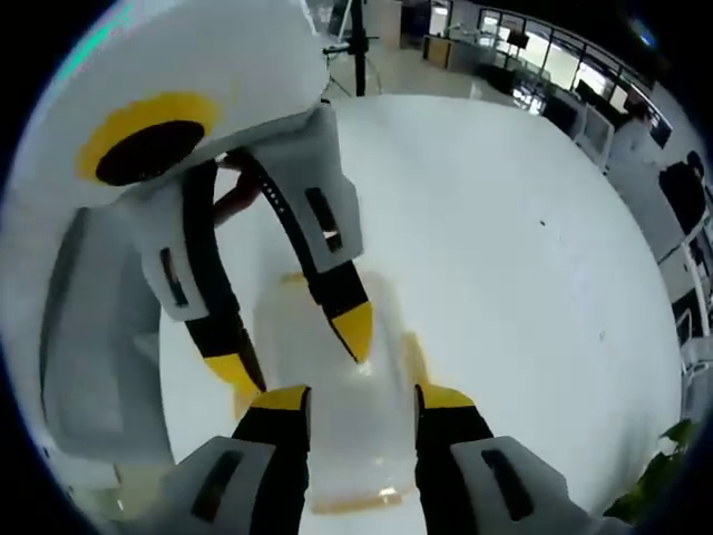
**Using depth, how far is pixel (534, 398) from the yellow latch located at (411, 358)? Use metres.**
About 0.163 metres apart.

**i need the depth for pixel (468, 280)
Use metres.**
I'd say 0.256 metres.

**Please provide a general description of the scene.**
A fisheye view shows a white surface in a bright indoor room, with gripper fingers reaching in from the bottom edge and from the upper left. A translucent object with yellowish edges lies between them. Desks, windows and some greenery are visible around the periphery.

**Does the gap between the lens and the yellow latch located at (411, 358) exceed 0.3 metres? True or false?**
False

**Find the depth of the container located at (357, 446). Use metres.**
Looks like 0.179 metres.

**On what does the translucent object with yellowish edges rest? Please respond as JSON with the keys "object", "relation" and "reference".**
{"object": "translucent object with yellowish edges", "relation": "on", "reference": "white table"}

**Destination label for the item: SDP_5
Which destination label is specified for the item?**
SDP_5

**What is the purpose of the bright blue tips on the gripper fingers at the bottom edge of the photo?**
The tips are yellow, not blue.

